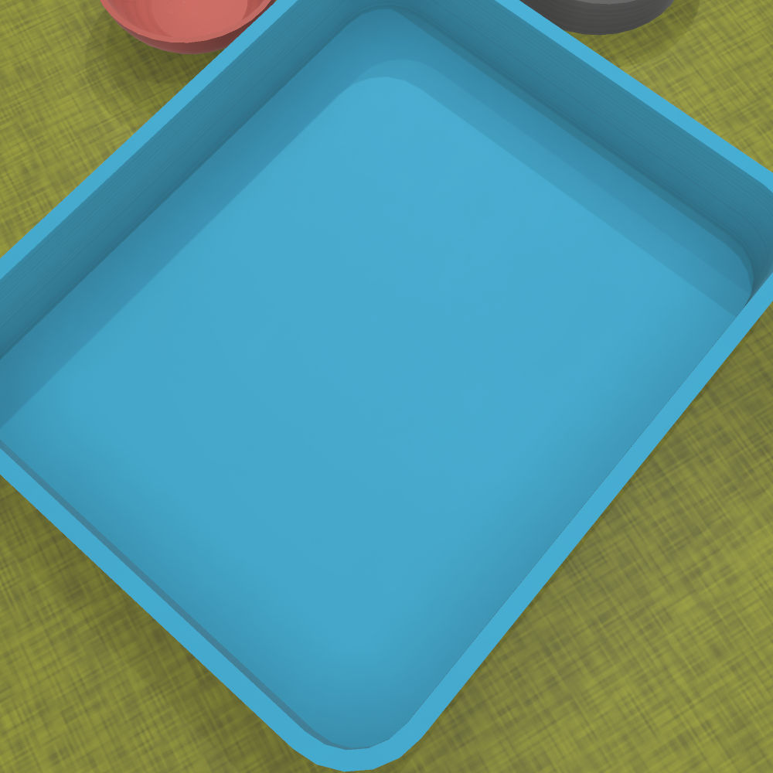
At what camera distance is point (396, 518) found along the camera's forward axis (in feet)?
1.477

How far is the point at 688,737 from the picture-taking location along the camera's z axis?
0.423m

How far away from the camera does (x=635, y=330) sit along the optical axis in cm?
47.8

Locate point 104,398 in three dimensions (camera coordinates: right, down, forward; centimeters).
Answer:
(-12.9, 0.5, 46.9)

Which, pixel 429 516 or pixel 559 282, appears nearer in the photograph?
pixel 429 516

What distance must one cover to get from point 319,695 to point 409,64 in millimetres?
313

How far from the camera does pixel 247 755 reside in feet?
1.386

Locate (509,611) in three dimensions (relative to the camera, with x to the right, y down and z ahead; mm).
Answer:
(47, 86, 389)

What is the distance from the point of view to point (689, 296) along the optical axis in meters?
0.483

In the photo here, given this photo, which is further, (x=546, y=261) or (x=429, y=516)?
(x=546, y=261)

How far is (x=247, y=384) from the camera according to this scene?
471 mm

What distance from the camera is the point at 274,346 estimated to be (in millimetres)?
477

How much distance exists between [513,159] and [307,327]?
0.440ft

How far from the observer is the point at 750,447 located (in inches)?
18.20

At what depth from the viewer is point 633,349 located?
1.557 feet

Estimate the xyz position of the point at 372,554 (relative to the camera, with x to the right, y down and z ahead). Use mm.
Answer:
(-6, 73, 445)

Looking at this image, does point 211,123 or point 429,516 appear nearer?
point 429,516

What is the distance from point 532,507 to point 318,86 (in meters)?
0.240

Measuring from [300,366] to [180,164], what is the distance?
115 millimetres

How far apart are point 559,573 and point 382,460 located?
0.092 metres

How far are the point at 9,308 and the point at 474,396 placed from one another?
21.2cm
